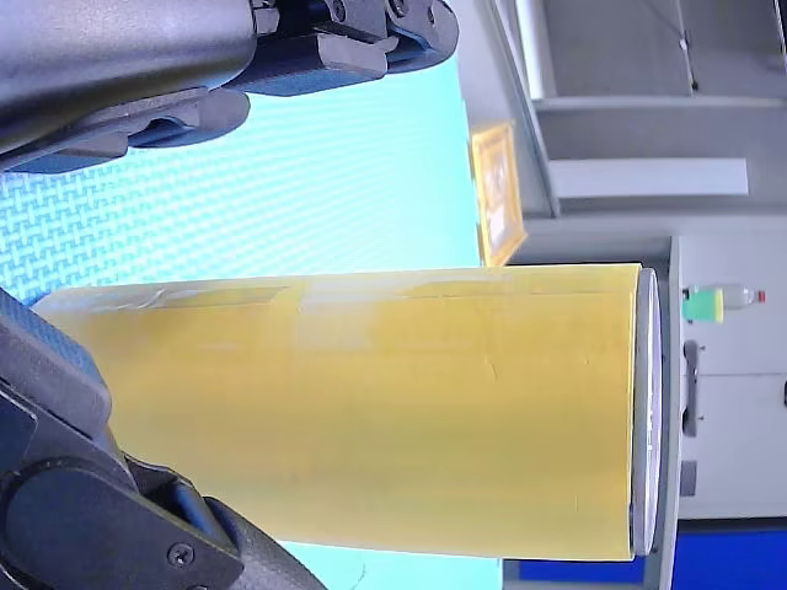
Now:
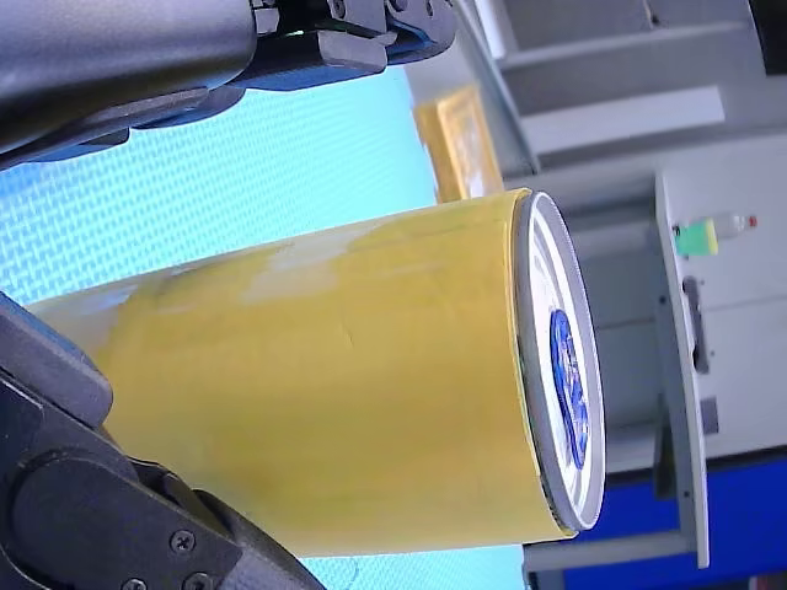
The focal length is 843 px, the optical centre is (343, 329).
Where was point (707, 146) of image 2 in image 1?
[727, 216]
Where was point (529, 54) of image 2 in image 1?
[567, 100]
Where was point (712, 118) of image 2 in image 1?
[737, 189]
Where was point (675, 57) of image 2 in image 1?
[710, 123]
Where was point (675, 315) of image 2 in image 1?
[672, 375]
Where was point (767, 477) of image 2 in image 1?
[737, 548]
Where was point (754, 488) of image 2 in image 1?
[723, 557]
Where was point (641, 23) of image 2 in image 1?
[681, 87]
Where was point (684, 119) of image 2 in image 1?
[708, 186]
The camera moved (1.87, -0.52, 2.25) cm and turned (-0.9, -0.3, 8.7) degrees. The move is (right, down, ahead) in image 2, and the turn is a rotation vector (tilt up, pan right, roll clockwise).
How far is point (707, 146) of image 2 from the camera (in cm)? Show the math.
Match in image 1: (727, 216)
Lens distortion: too large to triangulate
Depth ≈ 203.0 cm
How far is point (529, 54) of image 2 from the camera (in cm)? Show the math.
Match in image 1: (567, 100)
Lens distortion: too large to triangulate
Depth ≈ 227.4 cm
